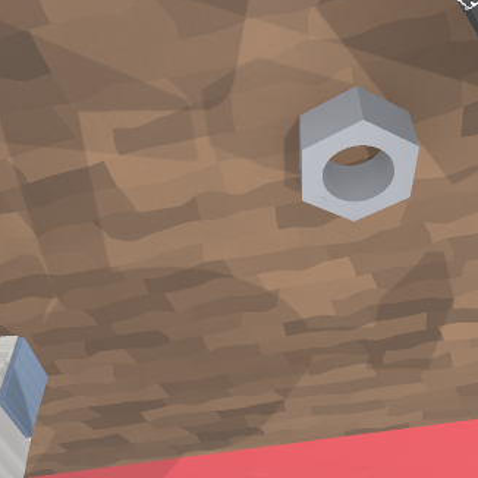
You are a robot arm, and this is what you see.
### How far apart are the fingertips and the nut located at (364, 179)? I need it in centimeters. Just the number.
4.8

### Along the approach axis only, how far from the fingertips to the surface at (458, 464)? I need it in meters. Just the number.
0.044

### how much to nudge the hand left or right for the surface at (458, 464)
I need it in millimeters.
89 right

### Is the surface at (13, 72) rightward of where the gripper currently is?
No.

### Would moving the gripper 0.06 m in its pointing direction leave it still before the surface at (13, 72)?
No.

